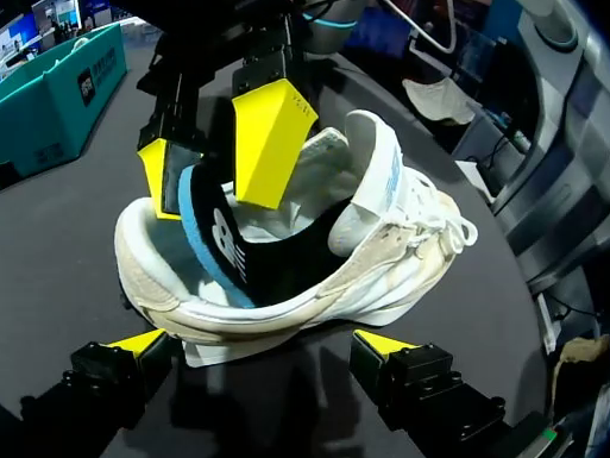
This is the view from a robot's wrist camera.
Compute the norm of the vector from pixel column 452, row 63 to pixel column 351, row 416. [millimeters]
4934 millimeters

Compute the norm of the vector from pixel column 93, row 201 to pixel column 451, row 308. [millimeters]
402 millimeters

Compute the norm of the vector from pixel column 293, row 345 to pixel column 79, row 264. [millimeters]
210 millimeters

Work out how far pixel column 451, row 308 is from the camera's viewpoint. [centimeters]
22.2 centimeters

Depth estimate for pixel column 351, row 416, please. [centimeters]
15.1 centimeters

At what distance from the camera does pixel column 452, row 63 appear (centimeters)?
308.2 centimeters

